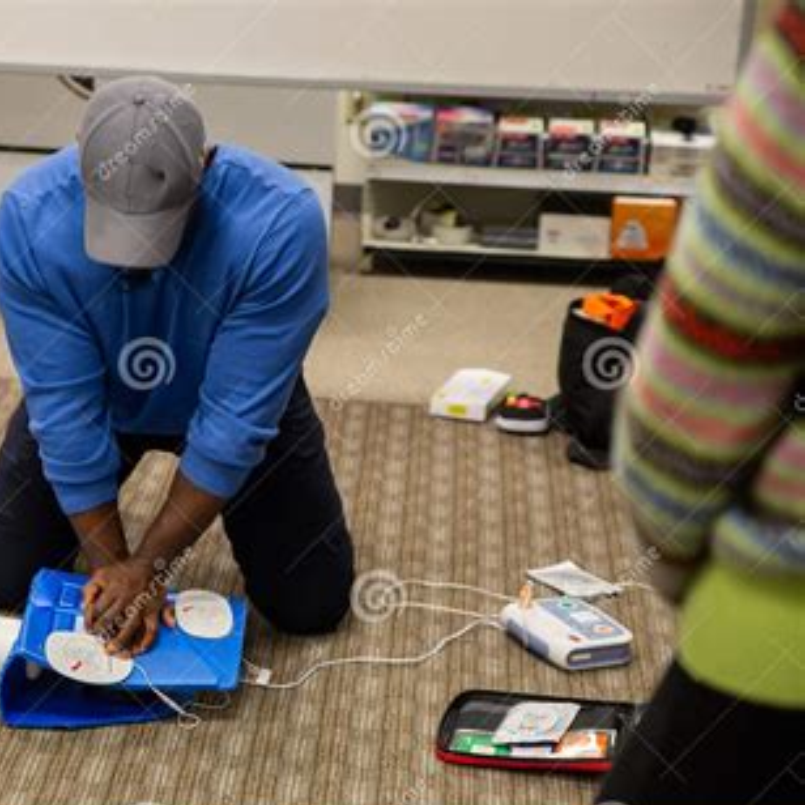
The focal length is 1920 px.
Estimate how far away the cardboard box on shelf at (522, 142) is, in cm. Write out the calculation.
Edge pixels: (519, 115), (519, 168)
Physical size ~ 12.2 cm
Apparent size = 168 - 115 = 53 px
Distance = focal length * physical size / apparent size = 1920 * 12.2 / 53 = 442.0 cm
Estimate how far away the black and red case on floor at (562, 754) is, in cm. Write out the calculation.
Edge pixels: (438, 723), (621, 738)
Physical size ~ 23.7 cm
Apparent size = sqrt((621 - 438)**2 + (738 - 723)**2) = 184 px
Distance = focal length * physical size / apparent size = 1920 * 23.7 / 184 = 247.3 cm
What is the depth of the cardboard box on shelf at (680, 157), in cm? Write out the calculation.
Edge pixels: (649, 146), (711, 146)
Physical size ~ 14.2 cm
Apparent size = 711 - 649 = 62 px
Distance = focal length * physical size / apparent size = 1920 * 14.2 / 62 = 439.7 cm
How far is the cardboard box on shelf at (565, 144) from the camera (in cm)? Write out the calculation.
Edge pixels: (569, 117), (569, 171)
Physical size ~ 12.2 cm
Apparent size = 171 - 117 = 54 px
Distance = focal length * physical size / apparent size = 1920 * 12.2 / 54 = 433.8 cm
